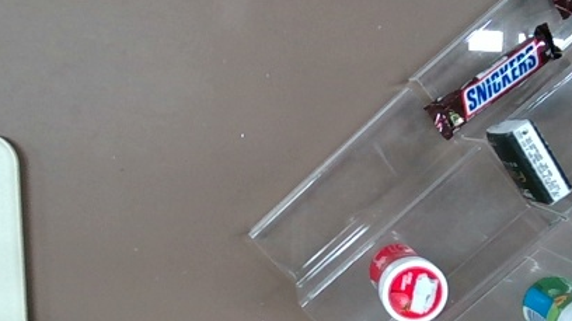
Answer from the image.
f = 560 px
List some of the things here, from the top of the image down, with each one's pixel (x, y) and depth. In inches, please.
- chocolate bar: [453, 110], 20.2 in
- black small box: [526, 157], 17.1 in

